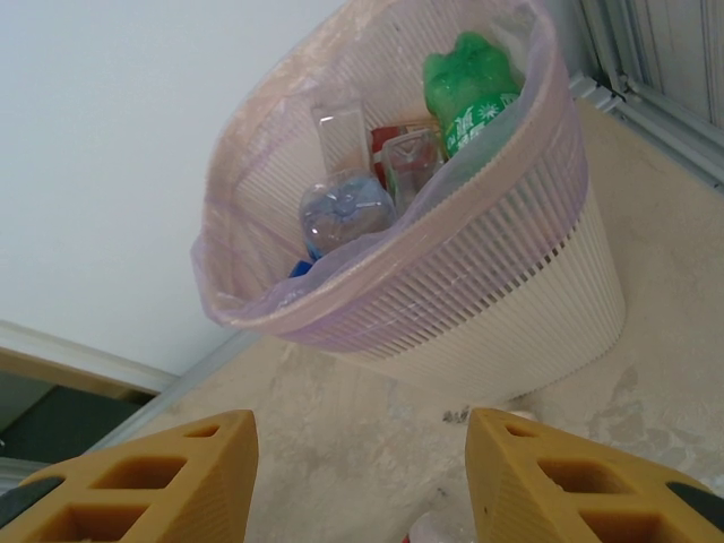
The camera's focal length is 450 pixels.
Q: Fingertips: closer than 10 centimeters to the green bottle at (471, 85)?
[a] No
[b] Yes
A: a
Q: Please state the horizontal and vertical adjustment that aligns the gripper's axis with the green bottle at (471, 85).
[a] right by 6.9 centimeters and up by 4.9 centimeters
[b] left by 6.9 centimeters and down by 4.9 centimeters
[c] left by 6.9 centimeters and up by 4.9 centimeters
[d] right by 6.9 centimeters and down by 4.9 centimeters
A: a
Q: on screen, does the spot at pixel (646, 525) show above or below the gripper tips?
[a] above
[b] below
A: b
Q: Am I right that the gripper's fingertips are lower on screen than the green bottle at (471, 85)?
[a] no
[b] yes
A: b
